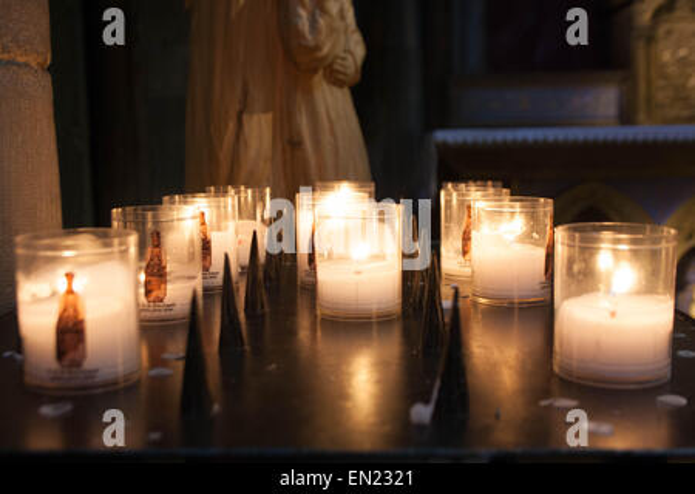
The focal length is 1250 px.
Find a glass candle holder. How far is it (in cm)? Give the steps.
Position in the image: (613, 303)
Endpoints: (612, 386), (617, 224)
Size in the image = sqrt((617 - 612)^2 + (386 - 224)^2) = 162 px
True size ≈ 8.7 cm
Depth = focal length * true size / size in the image = 1250 * 8.7 / 162 = 67.1 cm
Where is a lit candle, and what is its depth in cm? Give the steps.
Position in the image: (79, 314)
Endpoints: (77, 391), (81, 233)
Size in the image = sqrt((81 - 77)^2 + (391 - 233)^2) = 158 px
True size ≈ 8.1 cm
Depth = focal length * true size / size in the image = 1250 * 8.1 / 158 = 64.1 cm
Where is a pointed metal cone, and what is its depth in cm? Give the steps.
Position in the image: (451, 374)
Endpoints: (450, 420), (456, 287)
Size in the image = sqrt((456 - 450)^2 + (420 - 287)^2) = 133 px
True size ≈ 6.4 cm
Depth = focal length * true size / size in the image = 1250 * 6.4 / 133 = 60.2 cm
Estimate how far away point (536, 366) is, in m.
0.68
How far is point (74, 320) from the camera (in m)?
0.64
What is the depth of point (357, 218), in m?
0.79
